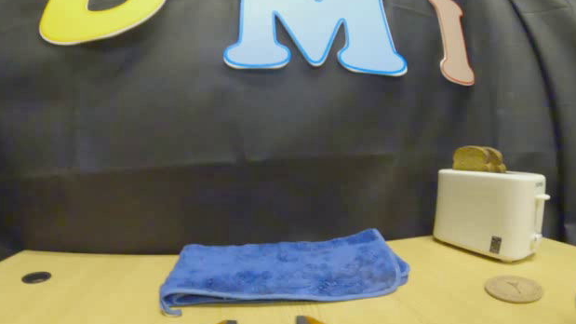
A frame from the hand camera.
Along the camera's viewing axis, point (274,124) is 53.7 centimetres out.
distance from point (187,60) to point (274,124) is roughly 21.4 centimetres
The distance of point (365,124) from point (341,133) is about 5.8 centimetres.
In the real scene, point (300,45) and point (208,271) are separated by 48.9 centimetres, point to point.
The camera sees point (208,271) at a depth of 36.0 centimetres.
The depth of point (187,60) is 50.8 centimetres.
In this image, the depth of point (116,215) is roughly 48.7 centimetres.
